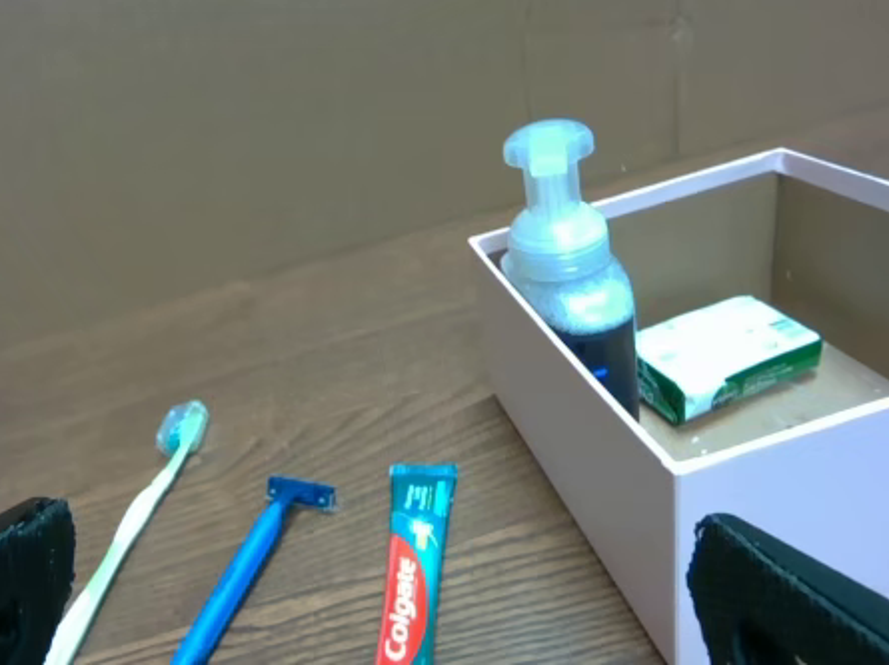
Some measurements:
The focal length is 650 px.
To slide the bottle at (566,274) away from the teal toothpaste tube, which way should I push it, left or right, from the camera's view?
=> right
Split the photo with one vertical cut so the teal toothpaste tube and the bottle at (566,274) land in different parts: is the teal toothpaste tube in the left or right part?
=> left
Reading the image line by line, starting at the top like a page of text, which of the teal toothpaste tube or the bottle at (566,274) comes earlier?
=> the bottle
